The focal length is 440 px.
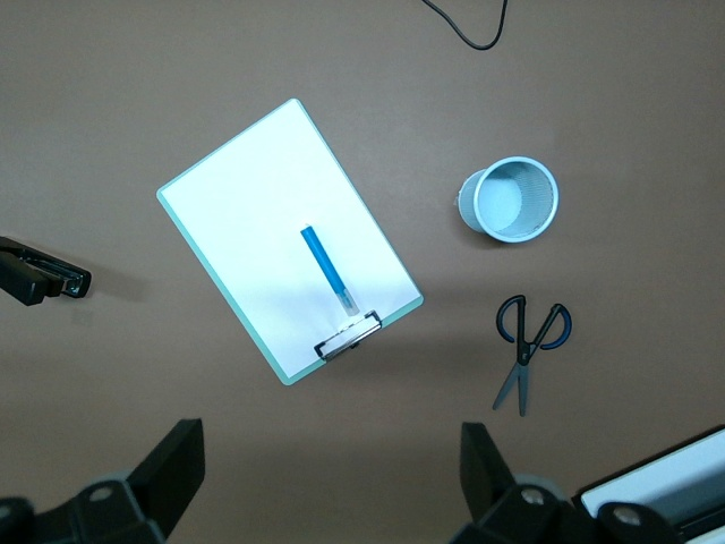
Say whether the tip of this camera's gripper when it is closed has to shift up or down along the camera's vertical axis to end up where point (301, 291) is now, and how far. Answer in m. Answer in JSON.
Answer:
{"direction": "up", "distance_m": 0.036}

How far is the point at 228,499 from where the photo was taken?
2.027 feet

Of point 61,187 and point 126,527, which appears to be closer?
point 126,527

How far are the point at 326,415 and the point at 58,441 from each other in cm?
38.5

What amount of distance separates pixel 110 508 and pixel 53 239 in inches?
23.90

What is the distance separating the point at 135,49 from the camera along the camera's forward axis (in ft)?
1.81

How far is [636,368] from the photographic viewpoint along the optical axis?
579mm

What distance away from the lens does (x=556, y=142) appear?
0.55 metres

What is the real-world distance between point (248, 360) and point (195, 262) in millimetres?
150

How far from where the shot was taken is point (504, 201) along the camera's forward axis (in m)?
0.55

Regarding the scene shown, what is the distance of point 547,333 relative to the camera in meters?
0.57

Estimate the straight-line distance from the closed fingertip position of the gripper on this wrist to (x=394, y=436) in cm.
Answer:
46.9

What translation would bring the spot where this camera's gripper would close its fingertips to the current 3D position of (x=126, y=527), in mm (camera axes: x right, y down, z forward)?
(-41, -5, -70)

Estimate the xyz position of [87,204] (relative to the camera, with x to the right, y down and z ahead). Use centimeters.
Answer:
(-36.7, -9.2, 57.5)

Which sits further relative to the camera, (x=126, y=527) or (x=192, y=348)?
(x=192, y=348)

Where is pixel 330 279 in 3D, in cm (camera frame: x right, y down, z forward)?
(-4.5, 0.7, 56.3)

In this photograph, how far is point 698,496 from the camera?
1.878ft

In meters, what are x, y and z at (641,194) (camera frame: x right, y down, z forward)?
(0.352, -0.101, 0.554)

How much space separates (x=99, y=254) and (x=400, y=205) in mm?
406

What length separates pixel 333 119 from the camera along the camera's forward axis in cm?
55.4

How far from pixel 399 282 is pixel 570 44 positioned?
36.3 cm

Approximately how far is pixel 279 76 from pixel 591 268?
47.0cm

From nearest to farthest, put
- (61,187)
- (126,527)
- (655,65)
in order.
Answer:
(126,527) → (655,65) → (61,187)

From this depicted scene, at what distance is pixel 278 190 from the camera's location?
56.4 cm

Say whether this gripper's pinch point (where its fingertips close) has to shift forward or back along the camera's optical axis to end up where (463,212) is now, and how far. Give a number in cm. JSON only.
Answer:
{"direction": "forward", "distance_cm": 37.6}

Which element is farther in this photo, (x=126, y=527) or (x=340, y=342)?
(x=340, y=342)

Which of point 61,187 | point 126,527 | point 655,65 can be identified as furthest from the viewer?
point 61,187
